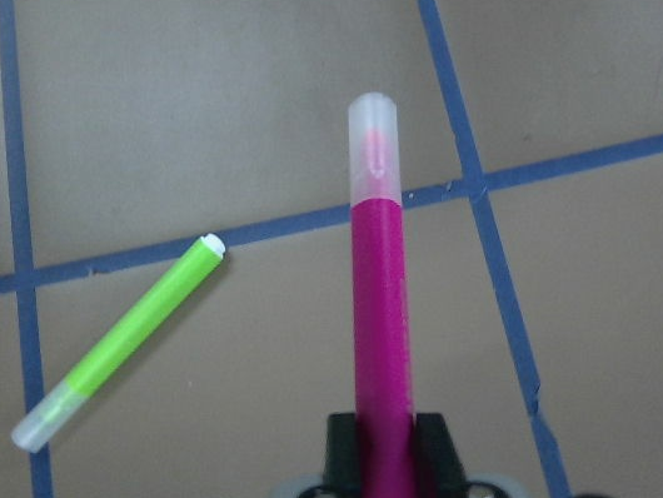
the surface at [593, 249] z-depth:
29 cm
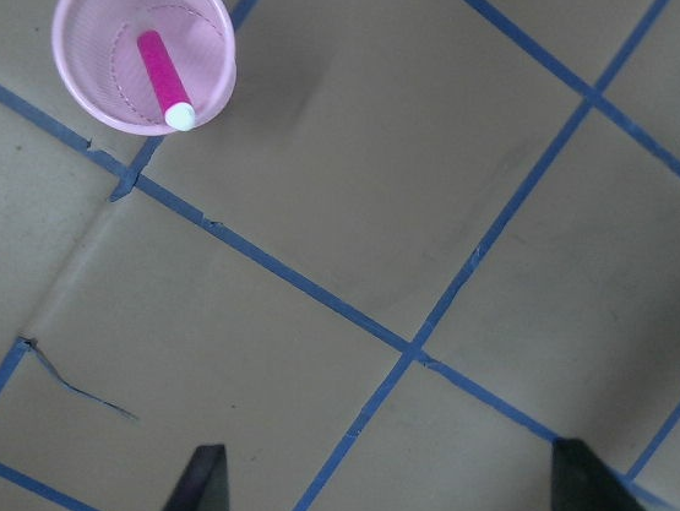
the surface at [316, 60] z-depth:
40 cm
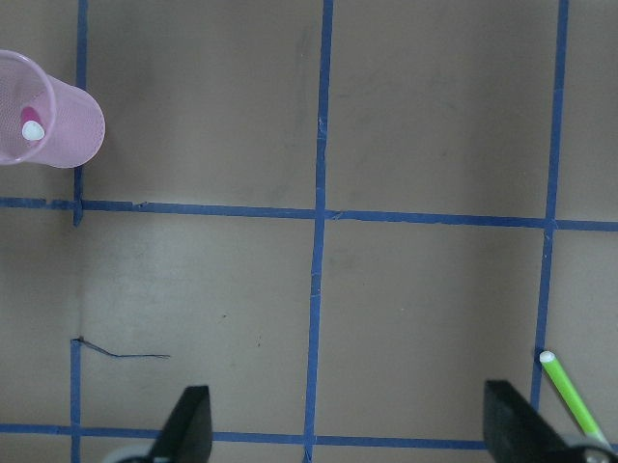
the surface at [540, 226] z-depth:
46 cm
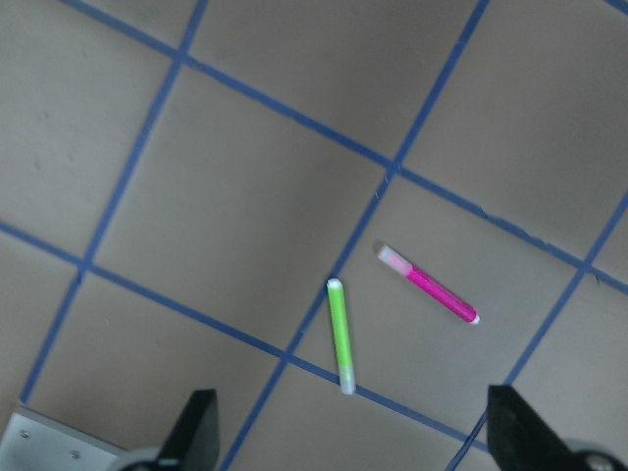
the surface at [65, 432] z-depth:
52 cm
